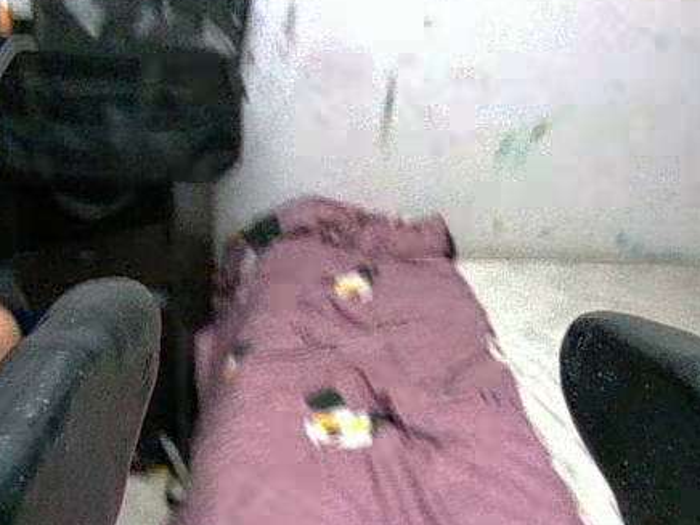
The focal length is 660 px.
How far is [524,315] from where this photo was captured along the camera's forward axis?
1.198 meters

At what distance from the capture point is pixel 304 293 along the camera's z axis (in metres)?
1.132

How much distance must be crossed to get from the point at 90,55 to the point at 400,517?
78.1 cm

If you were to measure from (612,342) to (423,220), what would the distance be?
1.320 meters

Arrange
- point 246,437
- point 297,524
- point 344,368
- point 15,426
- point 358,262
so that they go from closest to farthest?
point 15,426, point 297,524, point 246,437, point 344,368, point 358,262

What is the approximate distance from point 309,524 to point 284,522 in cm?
2.4

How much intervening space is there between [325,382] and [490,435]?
0.768ft

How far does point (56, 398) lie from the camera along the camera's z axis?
0.065 metres

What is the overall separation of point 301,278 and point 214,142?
0.958 feet

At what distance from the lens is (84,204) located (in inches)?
40.34

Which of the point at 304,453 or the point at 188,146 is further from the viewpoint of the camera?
the point at 188,146

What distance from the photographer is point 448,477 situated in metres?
0.701

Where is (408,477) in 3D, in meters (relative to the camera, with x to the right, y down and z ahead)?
(0.062, 0.233, 0.701)

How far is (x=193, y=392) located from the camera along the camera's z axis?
1261mm

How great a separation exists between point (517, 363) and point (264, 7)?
85.9 centimetres

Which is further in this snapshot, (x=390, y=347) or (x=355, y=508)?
(x=390, y=347)

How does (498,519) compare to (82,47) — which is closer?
(498,519)

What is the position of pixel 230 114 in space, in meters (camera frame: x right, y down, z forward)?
(-0.198, -0.242, 1.073)

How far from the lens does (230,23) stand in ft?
4.269

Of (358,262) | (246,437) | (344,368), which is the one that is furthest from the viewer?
(358,262)

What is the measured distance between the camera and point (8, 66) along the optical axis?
95.7 centimetres

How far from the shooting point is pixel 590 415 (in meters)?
0.097

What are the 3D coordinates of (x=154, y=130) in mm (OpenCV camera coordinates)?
(-301, -202, 999)
